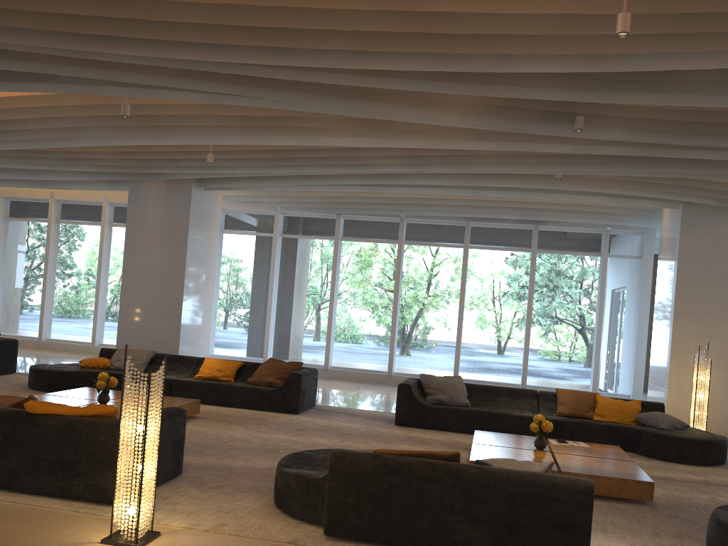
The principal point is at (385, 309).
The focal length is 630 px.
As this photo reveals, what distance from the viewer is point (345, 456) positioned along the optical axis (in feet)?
13.4

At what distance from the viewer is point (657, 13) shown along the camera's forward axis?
178 inches

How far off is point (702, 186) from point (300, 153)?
230 inches

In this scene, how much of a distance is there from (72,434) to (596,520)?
396 cm

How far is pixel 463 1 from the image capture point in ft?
15.1

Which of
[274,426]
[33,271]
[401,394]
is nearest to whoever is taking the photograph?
[274,426]

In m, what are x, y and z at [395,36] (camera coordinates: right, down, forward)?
(0.08, -2.16, 5.00)

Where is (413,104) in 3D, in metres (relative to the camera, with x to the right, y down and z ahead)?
(0.28, -2.05, 6.29)

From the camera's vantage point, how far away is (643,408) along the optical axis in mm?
8504

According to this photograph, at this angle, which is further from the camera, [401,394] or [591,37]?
[401,394]

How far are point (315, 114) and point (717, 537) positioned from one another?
19.4 feet

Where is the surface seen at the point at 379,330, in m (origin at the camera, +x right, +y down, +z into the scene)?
(-0.14, 0.45, 13.49)

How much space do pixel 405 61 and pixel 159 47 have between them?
6.82 ft

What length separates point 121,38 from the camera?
5.30 meters

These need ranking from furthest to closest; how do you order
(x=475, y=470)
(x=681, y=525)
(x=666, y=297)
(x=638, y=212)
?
1. (x=638, y=212)
2. (x=666, y=297)
3. (x=681, y=525)
4. (x=475, y=470)

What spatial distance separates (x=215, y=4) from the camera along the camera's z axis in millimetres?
4955

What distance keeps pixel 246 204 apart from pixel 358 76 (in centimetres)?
868

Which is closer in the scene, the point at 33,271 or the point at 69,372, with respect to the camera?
the point at 69,372

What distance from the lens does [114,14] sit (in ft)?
16.4

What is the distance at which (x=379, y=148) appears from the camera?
8742 mm

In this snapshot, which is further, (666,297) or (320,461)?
(666,297)

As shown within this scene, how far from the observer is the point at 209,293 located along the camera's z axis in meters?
12.4

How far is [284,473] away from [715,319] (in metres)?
8.03
